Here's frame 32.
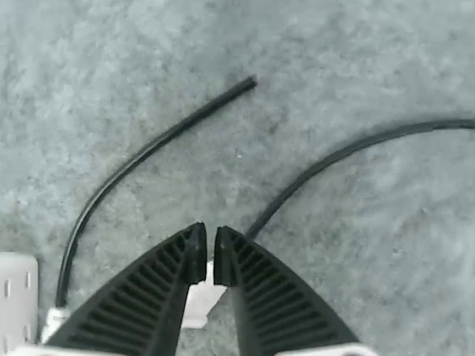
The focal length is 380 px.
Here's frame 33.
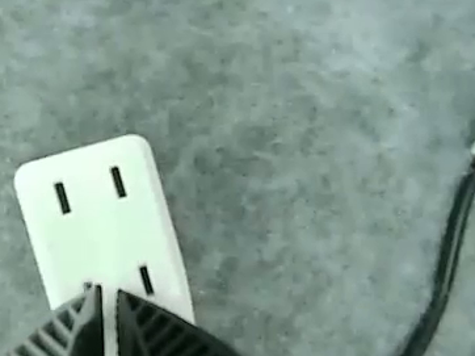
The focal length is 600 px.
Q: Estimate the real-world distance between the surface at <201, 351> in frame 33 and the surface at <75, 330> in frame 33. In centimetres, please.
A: 2.3 centimeters
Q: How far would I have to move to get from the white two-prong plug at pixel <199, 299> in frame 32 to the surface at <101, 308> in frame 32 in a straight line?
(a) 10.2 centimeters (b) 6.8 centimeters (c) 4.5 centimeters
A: (b) 6.8 centimeters
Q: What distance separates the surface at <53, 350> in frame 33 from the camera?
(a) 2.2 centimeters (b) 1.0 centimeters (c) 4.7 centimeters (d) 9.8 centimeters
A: (d) 9.8 centimeters
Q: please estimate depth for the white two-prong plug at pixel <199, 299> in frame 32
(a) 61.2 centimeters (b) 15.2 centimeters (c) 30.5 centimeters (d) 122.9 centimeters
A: (b) 15.2 centimeters
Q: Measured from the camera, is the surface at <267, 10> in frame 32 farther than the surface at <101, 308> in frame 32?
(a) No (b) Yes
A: (b) Yes
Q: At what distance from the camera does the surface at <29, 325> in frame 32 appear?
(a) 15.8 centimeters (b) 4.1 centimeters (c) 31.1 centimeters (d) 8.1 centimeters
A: (a) 15.8 centimeters
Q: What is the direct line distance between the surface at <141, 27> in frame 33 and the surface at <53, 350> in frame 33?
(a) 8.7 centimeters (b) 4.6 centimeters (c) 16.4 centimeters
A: (a) 8.7 centimeters
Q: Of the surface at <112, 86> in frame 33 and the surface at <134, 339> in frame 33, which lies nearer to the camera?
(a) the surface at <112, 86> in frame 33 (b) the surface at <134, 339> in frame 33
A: (b) the surface at <134, 339> in frame 33
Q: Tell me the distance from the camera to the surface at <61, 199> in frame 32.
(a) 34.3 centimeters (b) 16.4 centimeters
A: (b) 16.4 centimeters
